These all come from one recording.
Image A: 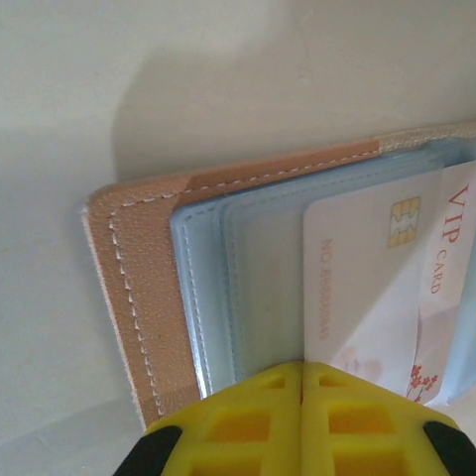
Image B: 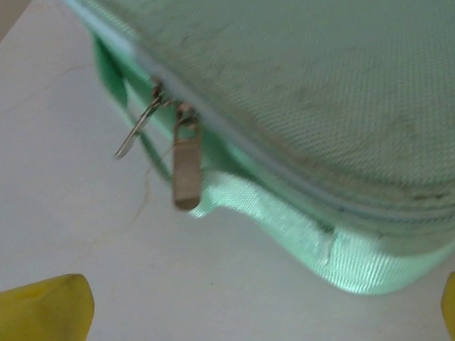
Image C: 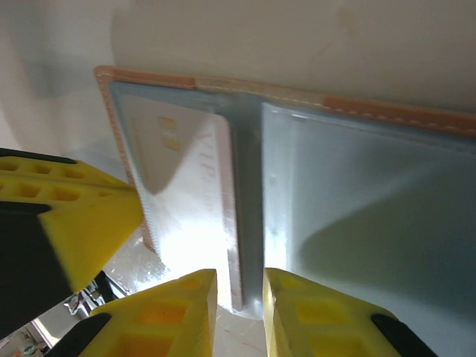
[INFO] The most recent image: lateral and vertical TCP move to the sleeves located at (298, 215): Right by 2cm, then up by 2cm
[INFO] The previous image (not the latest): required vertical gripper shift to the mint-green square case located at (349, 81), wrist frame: Up by 5cm
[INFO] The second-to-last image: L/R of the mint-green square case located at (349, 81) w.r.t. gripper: Right
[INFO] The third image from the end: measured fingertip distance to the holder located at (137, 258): 5cm
